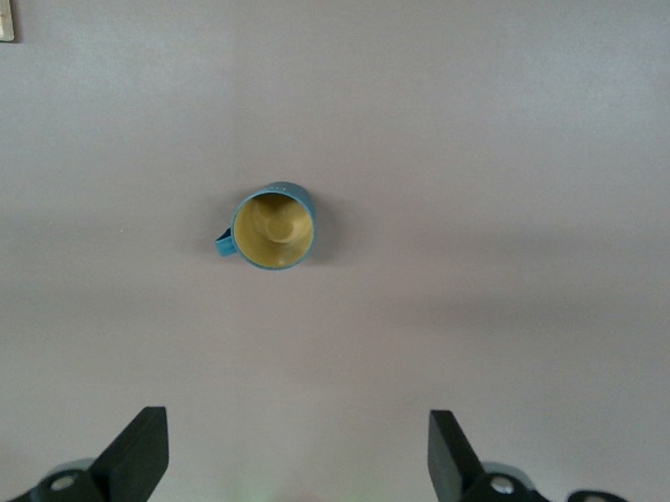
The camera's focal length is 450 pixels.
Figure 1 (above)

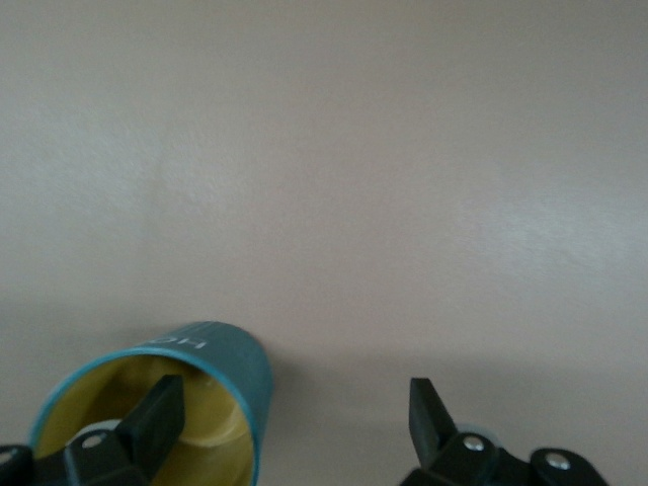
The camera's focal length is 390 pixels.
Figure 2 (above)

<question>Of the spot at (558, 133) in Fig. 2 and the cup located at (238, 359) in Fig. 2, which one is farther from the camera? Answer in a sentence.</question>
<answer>The spot at (558, 133) in Fig. 2 sits farther back.</answer>
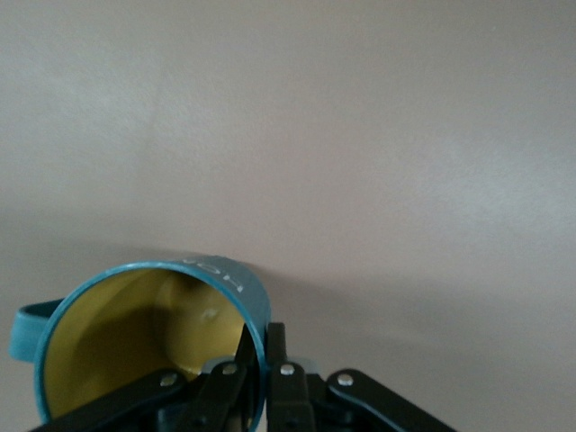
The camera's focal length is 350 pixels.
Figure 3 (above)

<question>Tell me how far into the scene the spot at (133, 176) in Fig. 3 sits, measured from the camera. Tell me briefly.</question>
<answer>9.3 inches from the camera.</answer>
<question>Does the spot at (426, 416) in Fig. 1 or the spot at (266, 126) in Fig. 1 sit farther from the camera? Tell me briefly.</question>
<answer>Probably the spot at (426, 416) in Fig. 1.</answer>
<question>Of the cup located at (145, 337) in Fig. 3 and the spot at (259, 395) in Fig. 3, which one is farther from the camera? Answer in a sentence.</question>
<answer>The cup located at (145, 337) in Fig. 3 is deeper.</answer>
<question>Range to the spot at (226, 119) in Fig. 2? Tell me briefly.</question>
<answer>9.6 inches.</answer>
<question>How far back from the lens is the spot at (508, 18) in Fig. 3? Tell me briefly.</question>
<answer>Roughly 9.5 inches from the viewpoint.</answer>
